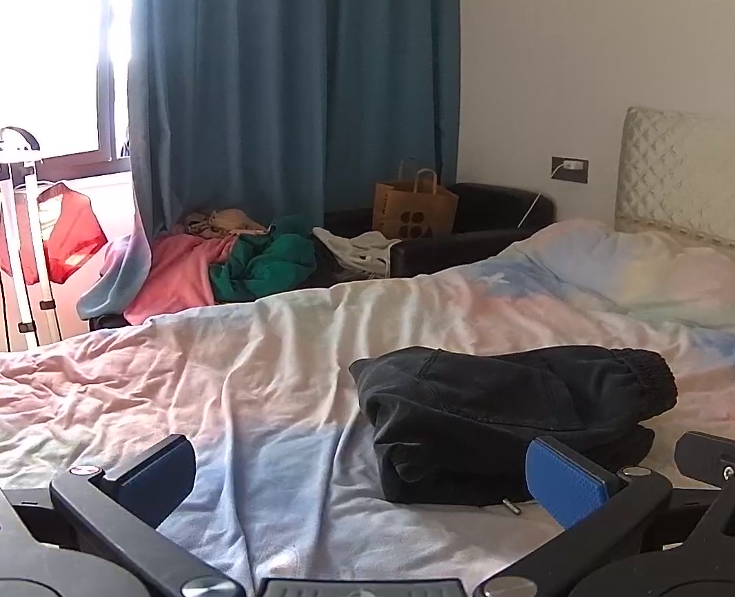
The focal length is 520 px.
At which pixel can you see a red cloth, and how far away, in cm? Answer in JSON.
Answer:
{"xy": [72, 236], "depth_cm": 133.4}

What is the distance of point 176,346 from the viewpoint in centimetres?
80.5

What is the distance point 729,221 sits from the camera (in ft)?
3.739

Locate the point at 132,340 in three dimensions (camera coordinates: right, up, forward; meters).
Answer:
(-0.394, -0.069, 0.810)

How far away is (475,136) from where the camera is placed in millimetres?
2095

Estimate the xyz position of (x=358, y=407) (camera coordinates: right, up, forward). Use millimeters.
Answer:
(-12, -145, 683)

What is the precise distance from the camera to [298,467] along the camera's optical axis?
0.568 meters

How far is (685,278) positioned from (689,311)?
0.091 m

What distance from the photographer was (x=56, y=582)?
2.13 inches

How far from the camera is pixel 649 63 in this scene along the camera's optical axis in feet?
4.333

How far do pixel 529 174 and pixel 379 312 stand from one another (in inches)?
47.25

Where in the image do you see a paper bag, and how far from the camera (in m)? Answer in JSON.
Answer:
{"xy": [413, 209], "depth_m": 1.931}

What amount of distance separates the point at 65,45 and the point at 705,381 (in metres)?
2.127

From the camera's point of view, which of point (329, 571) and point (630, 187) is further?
point (630, 187)

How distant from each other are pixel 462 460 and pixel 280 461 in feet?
0.716

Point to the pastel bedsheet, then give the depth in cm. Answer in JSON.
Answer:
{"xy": [289, 361], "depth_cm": 78.6}

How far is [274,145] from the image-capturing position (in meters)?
1.803

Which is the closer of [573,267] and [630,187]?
[573,267]

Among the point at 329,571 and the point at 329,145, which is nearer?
the point at 329,571

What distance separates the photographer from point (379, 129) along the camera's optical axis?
200.5cm
